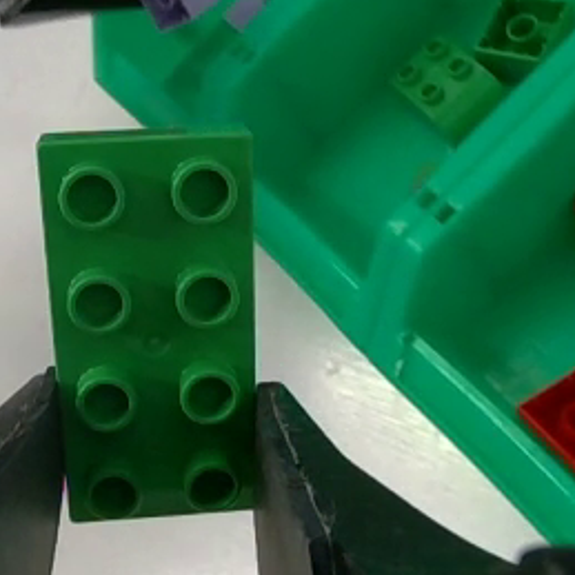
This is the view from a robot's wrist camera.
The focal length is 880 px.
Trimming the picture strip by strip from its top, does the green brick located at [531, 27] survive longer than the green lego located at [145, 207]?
No.

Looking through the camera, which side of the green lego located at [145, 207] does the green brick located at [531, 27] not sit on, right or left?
Left.

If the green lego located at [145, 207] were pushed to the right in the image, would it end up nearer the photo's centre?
Yes.

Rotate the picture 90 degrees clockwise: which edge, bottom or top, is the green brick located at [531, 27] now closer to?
Bottom.

